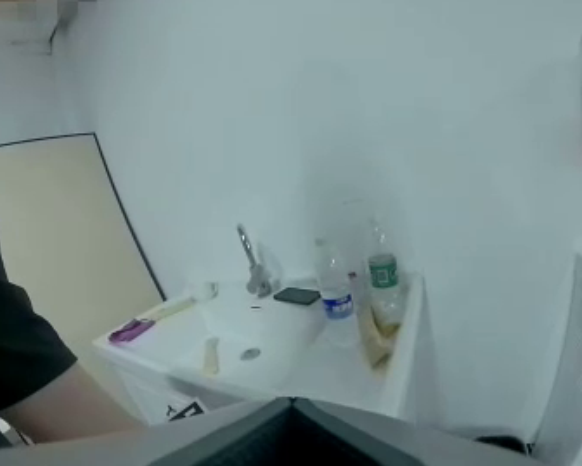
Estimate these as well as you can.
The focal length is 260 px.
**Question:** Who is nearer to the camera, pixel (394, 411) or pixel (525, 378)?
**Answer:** pixel (394, 411)

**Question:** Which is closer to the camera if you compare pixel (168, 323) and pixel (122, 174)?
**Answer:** pixel (168, 323)

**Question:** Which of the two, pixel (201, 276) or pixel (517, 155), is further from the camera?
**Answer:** pixel (201, 276)

